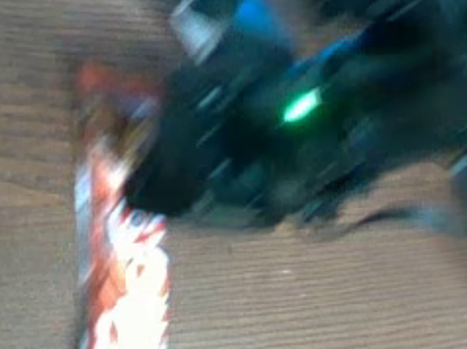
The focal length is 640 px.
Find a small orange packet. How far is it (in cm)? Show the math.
Pixel: (122, 257)
Opposite edges: (78, 229), (164, 227)
Size in the image = √((164 − 78)² + (229 − 227)²) = 86 px
Actual size ≈ 5.0 cm
Distance = focal length × actual size ÷ size in the image = 640 × 5.0 ÷ 86 = 37.2 cm
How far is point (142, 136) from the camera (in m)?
0.388
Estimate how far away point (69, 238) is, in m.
0.366
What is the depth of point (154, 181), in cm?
33.1
